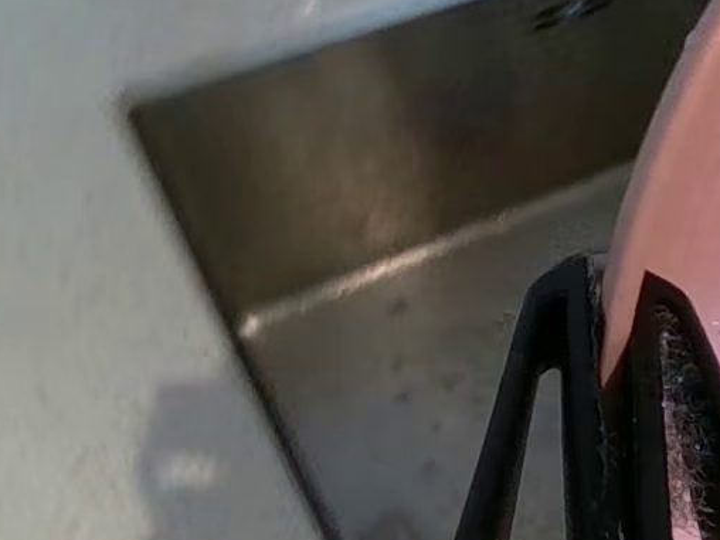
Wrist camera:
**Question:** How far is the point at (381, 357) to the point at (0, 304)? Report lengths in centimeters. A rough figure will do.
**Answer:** 26 cm

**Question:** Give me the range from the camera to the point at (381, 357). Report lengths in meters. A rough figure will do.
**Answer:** 0.59 m

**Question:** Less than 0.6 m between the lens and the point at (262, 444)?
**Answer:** yes

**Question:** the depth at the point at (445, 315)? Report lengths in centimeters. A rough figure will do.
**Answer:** 60 cm

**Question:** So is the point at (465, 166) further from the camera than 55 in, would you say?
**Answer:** no

